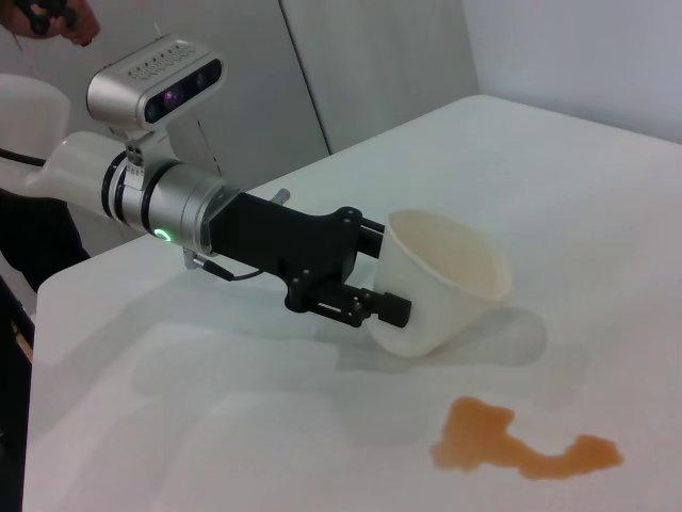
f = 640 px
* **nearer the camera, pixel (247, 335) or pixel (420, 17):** pixel (247, 335)
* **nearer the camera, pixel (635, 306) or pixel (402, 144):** pixel (635, 306)
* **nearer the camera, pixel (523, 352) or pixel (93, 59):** pixel (523, 352)
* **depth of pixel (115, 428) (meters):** 0.47
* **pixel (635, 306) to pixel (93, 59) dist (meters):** 1.42
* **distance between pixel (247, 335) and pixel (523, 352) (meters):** 0.22
